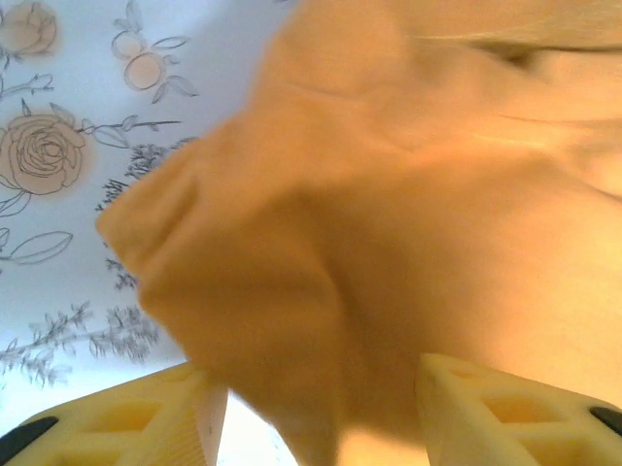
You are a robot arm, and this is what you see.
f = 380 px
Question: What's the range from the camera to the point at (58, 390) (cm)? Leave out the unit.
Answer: 12.3

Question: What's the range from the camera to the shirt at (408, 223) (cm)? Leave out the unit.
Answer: 12.2

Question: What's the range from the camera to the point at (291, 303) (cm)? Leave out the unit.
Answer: 11.1

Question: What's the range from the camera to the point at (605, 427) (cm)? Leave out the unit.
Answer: 5.9

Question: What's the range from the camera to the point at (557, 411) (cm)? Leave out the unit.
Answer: 6.4

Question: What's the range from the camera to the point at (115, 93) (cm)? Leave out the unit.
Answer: 12.3

